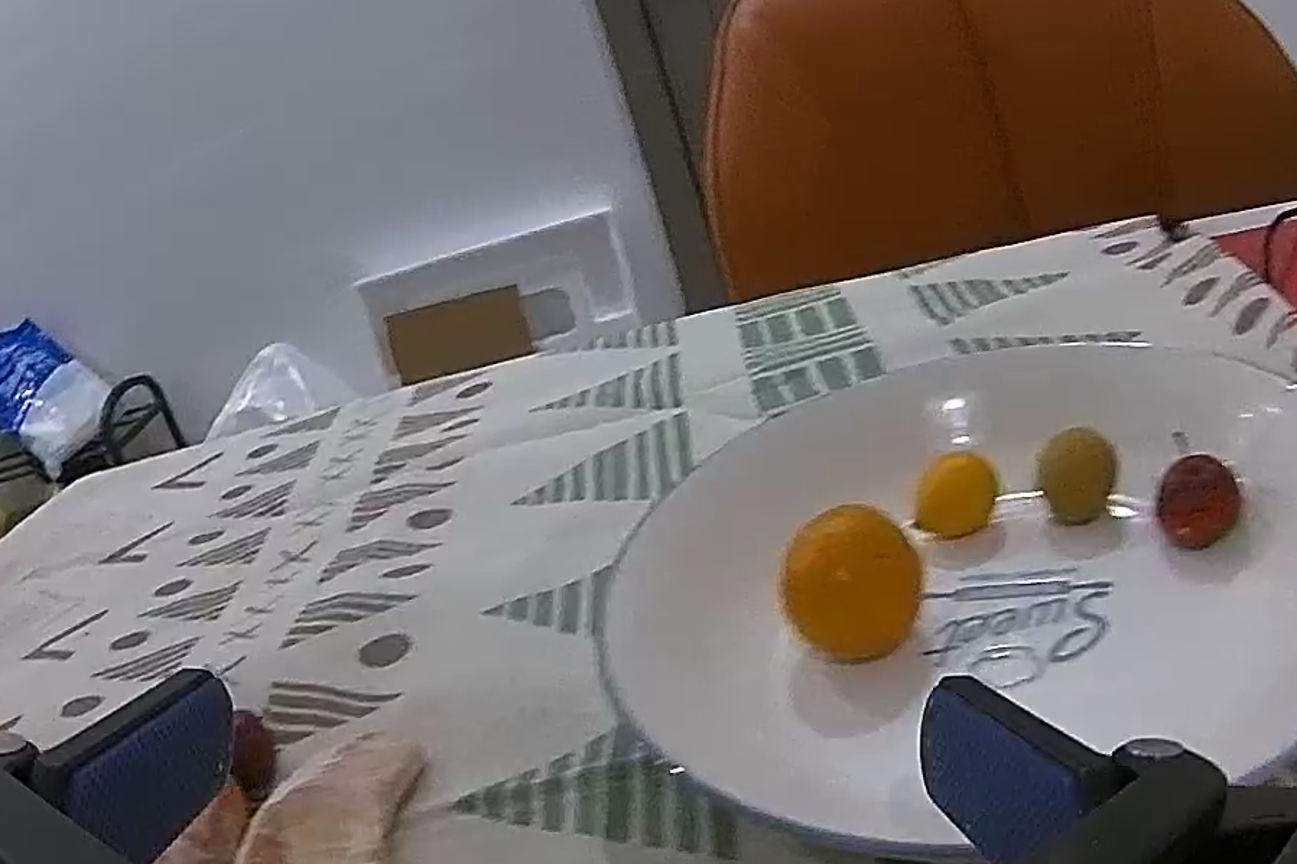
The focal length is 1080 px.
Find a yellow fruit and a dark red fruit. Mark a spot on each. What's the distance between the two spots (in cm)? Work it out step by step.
Yellow fruit: pixel (848, 567), depth ≈ 25.8 cm
Dark red fruit: pixel (1202, 502), depth ≈ 25.0 cm
Offset in the image plane ≈ 10.0 cm
Depth offset = 25.8 - 25.0 = 0.8 cm
Distance = sqrt(offset in the image plane^2 + depth offset^2) = sqrt(10.0^2 + 0.8^2) = 10.0 cm
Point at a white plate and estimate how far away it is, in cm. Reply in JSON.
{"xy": [1114, 632], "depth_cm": 24.3}
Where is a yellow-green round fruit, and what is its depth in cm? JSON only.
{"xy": [1073, 463], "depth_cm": 28.2}
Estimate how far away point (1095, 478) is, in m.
0.279
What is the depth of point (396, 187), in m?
1.773
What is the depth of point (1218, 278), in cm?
37.7
